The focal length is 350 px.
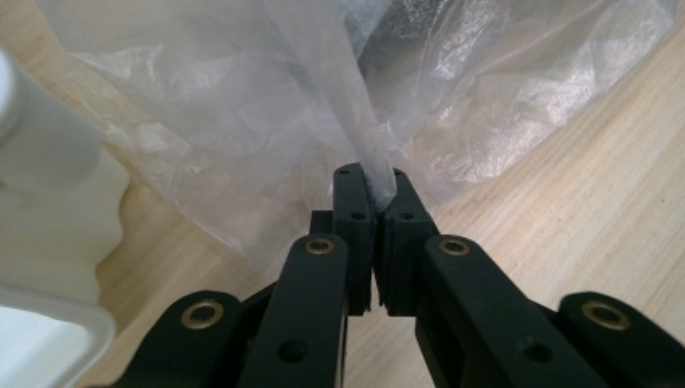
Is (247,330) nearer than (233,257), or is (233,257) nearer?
(247,330)

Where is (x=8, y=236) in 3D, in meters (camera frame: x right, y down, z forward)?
(-0.069, 0.009, 0.072)

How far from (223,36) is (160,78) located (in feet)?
0.097

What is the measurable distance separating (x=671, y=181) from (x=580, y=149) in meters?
0.039

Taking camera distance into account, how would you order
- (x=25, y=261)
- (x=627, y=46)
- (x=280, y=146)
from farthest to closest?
(x=627, y=46) → (x=280, y=146) → (x=25, y=261)

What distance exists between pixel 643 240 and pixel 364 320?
0.115 meters

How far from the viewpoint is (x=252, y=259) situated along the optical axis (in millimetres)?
127

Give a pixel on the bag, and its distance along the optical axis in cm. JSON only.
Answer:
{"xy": [375, 172], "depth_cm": 10.2}

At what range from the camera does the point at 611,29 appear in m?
0.160

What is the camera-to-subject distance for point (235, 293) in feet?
0.404

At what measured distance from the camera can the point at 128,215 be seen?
0.422 feet

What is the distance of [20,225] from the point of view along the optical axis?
2.93 inches

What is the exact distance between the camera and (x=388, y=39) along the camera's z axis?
14.4cm

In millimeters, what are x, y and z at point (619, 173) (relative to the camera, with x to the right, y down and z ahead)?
(115, -9, 144)

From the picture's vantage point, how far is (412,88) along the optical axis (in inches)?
5.61

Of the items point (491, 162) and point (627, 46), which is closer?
point (491, 162)

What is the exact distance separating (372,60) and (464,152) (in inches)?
2.07

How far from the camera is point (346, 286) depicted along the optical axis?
68 mm
